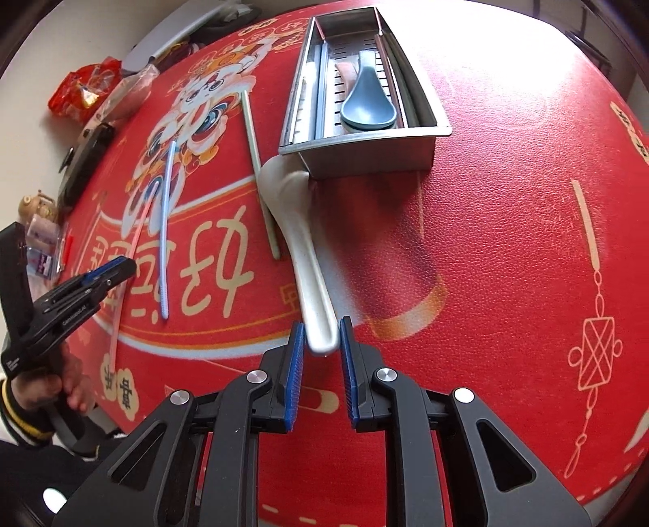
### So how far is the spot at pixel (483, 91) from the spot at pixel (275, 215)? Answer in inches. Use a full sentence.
From the spot at pixel (483, 91) to the spot at pixel (275, 215) it is 8.5 in.

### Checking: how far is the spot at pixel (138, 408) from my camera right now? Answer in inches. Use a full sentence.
The spot at pixel (138, 408) lies at roughly 6.6 in from the camera.

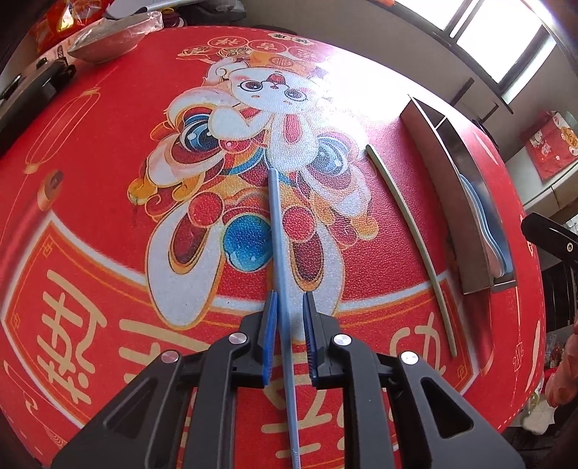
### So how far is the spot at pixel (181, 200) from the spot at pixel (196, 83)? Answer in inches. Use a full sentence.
From the spot at pixel (181, 200) to the spot at pixel (196, 83) it is 6.6 in.

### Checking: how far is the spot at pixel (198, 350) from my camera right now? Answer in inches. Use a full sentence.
The spot at pixel (198, 350) lies at roughly 4.3 in from the camera.

